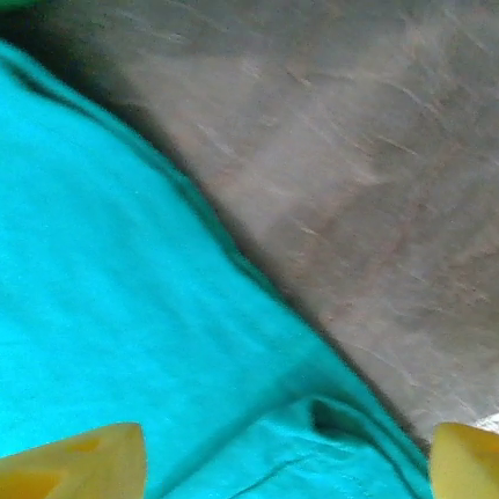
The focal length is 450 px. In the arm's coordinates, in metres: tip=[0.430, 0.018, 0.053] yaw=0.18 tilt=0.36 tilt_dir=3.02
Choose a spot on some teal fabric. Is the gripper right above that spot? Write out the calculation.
Teal fabric: at (86, 298)
Spot straight below the gripper: (330, 364)
Offset right in the image ≈ -0.079 m
Offset up in the image ≈ 0.009 m
Image right, in the arm's axes = (cos(yaw), sin(yaw)) = (cos(0.18), sin(0.18)) = (0.984, 0.179)
Image up, in the arm's axes = (-sin(yaw), cos(yaw)) = (-0.179, 0.984)
Move = offset right × image right + offset up × image up = -0.079 × (0.984, 0.179) + 0.009 × (-0.179, 0.984) = (-0.079, -0.005) m
Target = tip + move = (0.430, 0.018) + (-0.079, -0.005) = (0.351, 0.013) m
Distance to move = √((-0.079)² + (-0.005)²) = 0.079 m
Lined up (within 0.02 m)? 0.079 ≥ 0.02, so no
